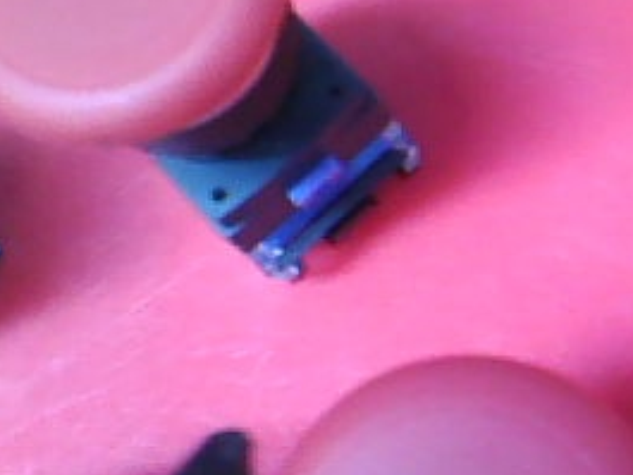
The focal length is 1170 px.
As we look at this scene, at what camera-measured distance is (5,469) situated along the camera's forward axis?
19.8cm

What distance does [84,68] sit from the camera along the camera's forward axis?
0.124 meters

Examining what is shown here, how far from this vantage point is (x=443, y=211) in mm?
193

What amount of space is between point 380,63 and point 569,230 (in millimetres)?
44

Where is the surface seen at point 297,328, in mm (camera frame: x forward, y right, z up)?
(193, -3, -15)

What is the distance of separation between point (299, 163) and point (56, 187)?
0.065 meters

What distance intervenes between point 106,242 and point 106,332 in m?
0.016

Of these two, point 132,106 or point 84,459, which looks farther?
point 84,459

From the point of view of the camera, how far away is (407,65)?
200 millimetres

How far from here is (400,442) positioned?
0.320 feet

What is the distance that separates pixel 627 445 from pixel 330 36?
122 millimetres

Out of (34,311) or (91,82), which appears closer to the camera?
(91,82)

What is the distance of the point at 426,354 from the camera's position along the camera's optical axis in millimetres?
187

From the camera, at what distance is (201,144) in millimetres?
147

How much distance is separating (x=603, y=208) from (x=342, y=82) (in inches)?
2.13

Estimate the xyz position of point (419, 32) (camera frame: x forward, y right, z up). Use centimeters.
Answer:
(20.1, 1.8, 3.6)

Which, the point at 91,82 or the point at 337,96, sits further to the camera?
the point at 337,96

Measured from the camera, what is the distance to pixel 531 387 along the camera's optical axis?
100mm

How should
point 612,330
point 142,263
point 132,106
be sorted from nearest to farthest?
point 132,106, point 612,330, point 142,263

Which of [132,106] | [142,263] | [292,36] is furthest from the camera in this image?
[142,263]

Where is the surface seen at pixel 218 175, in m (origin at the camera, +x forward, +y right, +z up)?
(0.159, -0.013, 0.008)

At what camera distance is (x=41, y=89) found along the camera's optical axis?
0.125 metres

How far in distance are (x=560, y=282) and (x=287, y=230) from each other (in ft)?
0.150
